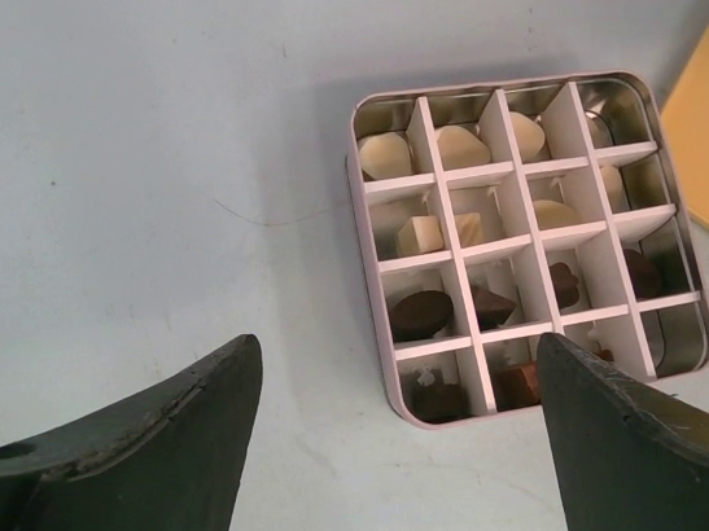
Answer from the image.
distance from camera to the surface at column 703, row 11 (inches)	15.5
camera-to-surface at column 478, row 418 distance (inches)	10.7
estimated depth of the surface at column 577, row 433 (inches)	4.4
measured depth of the surface at column 648, row 514 (inches)	3.0
foreground pick, the surface at column 205, row 499 vs the surface at column 525, row 27	surface at column 205, row 499
range to the surface at column 99, row 249 (inches)	13.4
Euclidean the surface at column 577, row 433–the surface at column 478, row 418 (inches)	6.5
Distance (the surface at column 99, row 249, the surface at column 205, row 499) (inches)	10.4
